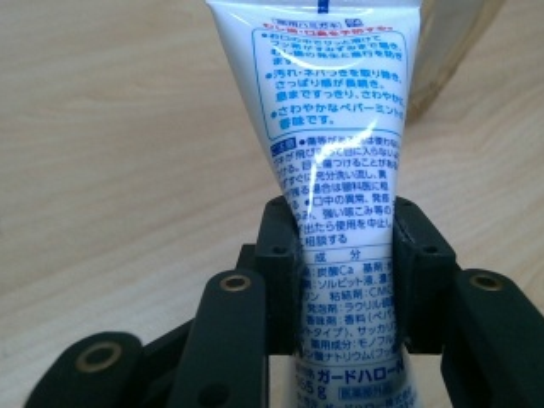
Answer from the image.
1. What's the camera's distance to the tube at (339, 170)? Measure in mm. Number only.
81
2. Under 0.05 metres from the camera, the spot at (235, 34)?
No.
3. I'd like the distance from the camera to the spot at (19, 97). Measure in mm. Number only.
240
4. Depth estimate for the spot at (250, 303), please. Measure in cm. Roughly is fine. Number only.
7
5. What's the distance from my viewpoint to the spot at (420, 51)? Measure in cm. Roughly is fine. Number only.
19
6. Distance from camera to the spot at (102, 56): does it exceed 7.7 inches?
Yes.
